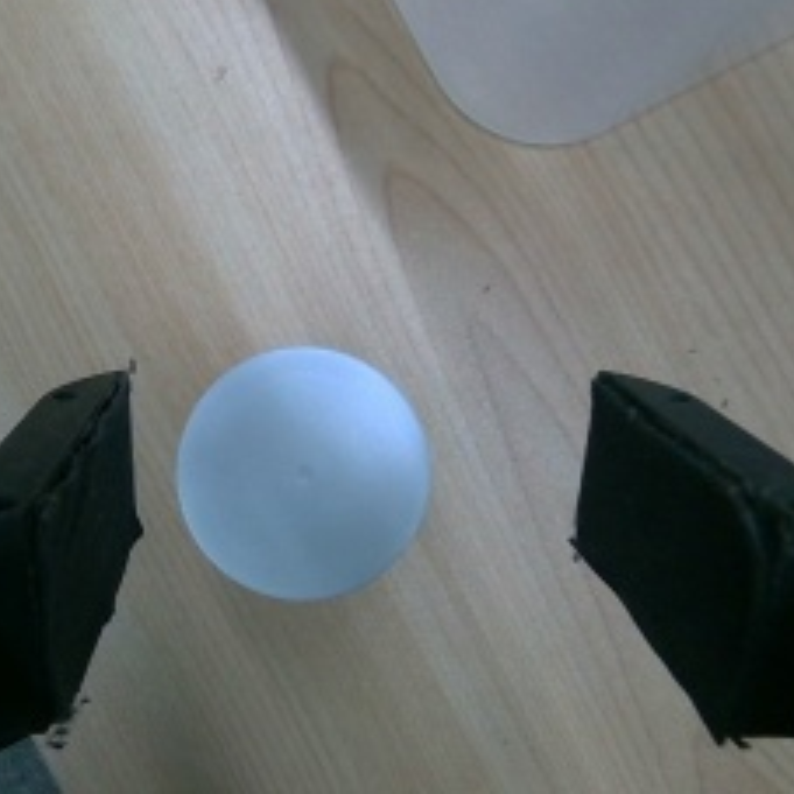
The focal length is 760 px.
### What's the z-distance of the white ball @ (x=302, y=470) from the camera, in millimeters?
121mm

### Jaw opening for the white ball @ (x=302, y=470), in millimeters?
40mm

